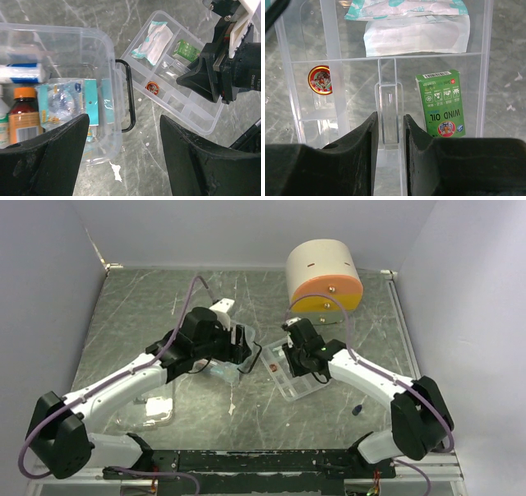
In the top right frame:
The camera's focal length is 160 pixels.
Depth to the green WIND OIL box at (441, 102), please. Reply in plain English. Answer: Approximately 5.1 inches.
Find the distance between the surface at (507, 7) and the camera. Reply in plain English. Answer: Its depth is about 7.1 inches.
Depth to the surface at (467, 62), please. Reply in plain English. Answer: Somewhere near 7.7 inches.
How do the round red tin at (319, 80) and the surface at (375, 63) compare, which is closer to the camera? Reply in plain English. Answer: The nearer one is the round red tin at (319, 80).
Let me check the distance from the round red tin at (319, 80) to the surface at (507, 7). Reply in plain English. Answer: About 8.4 inches apart.
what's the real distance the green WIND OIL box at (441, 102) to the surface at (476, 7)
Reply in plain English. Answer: Roughly 5.0 inches.
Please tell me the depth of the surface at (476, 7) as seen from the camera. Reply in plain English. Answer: 7.0 inches or so.
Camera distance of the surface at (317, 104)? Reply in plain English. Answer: Maybe 8.4 inches.
